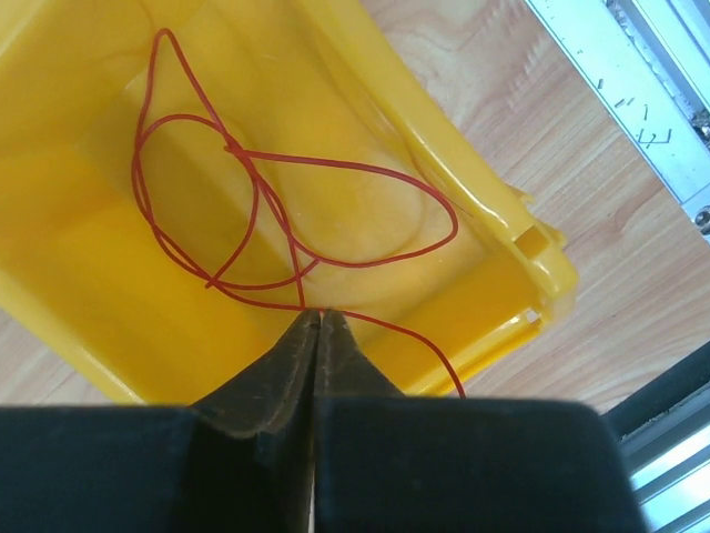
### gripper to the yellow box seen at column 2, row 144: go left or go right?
For the yellow box seen at column 2, row 144, it's left.

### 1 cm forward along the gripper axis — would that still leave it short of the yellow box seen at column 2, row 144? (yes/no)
yes

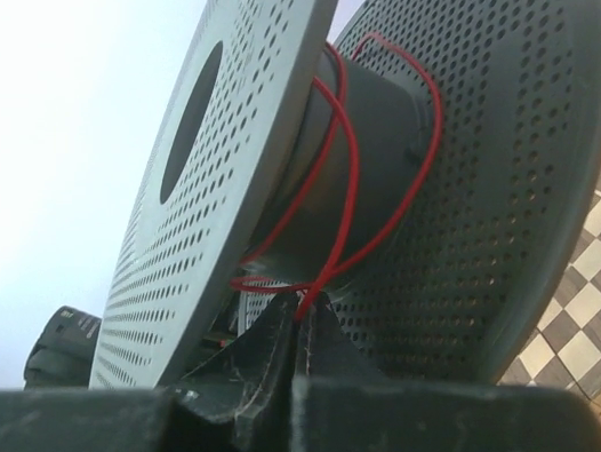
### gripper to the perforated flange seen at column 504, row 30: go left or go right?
For the perforated flange seen at column 504, row 30, it's right.

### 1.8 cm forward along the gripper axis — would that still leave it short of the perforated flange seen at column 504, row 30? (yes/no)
yes

